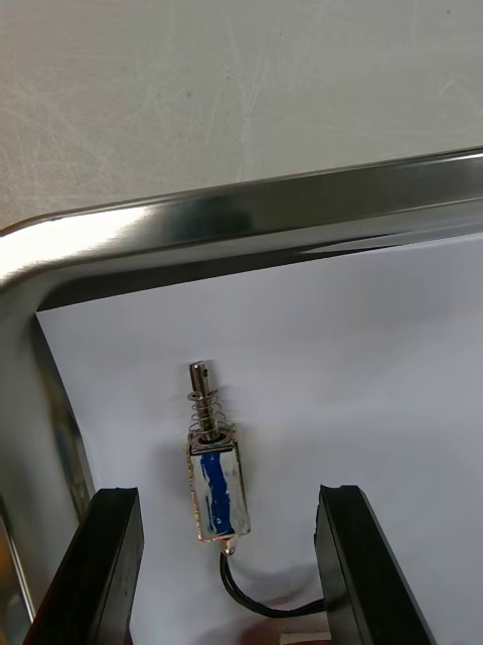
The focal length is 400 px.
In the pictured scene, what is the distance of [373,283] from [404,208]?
35 millimetres

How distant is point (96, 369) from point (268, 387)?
0.053 metres

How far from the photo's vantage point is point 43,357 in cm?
11.2

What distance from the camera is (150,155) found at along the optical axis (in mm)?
115

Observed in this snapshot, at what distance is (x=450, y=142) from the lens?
12.0 cm

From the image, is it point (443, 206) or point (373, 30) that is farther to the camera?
point (373, 30)

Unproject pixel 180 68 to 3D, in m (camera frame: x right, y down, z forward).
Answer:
(-0.015, -0.070, 0.112)

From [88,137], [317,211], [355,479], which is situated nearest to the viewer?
[317,211]

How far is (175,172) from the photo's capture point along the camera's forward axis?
0.380 ft

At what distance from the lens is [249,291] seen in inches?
4.67

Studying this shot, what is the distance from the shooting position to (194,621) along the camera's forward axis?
0.139 meters

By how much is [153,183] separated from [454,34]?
0.324 feet

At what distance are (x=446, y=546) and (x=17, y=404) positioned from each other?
15.1 centimetres

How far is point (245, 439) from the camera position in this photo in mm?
128

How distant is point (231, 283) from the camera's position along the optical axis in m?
0.118

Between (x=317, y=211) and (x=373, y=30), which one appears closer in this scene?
(x=317, y=211)

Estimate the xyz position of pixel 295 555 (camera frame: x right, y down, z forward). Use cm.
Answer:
(2.2, 8.5, 13.7)

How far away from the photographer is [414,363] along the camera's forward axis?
0.418ft

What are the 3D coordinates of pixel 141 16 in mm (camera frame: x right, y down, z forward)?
(-25, -82, 109)

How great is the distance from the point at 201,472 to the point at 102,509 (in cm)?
2.9

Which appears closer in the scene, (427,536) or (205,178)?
(205,178)

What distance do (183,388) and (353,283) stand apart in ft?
0.202

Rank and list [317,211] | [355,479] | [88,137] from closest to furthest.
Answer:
[317,211] < [88,137] < [355,479]
